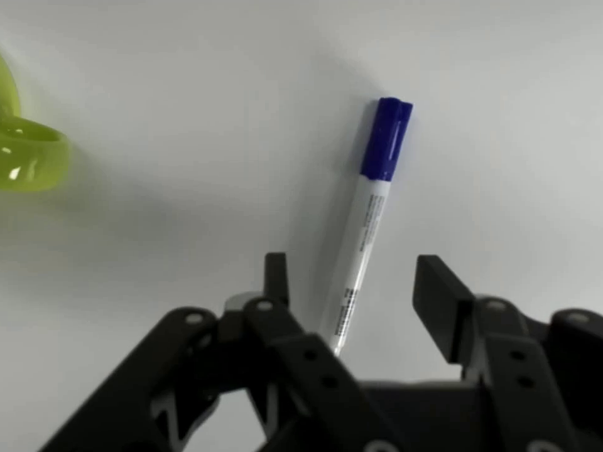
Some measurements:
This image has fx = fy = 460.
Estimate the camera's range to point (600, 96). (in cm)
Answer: 24.1cm
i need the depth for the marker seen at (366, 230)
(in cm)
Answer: 23.6cm
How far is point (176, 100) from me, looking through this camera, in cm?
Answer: 20.9cm
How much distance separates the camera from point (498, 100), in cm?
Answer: 23.3cm
